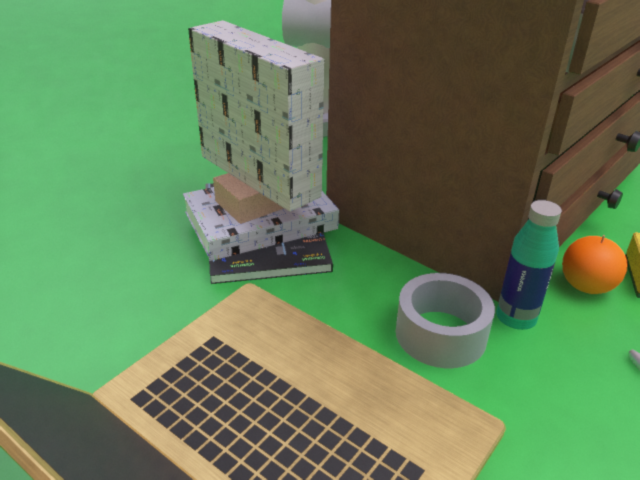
Which is the far one, the spot at pixel (x=381, y=146) or the laptop at (x=247, y=409)?
the spot at pixel (x=381, y=146)
How far away from the viewer does the bottle at (x=530, y=267) sit?
25.3 inches
How far is the bottle at (x=530, y=267) located from the spot at pixel (x=458, y=268)?
4.7 inches
Camera distance of the box at (x=260, y=111)?
27.5 inches
ok so the spot at pixel (x=341, y=194) and the spot at pixel (x=228, y=318), which one is further away from the camera in this shot
the spot at pixel (x=341, y=194)
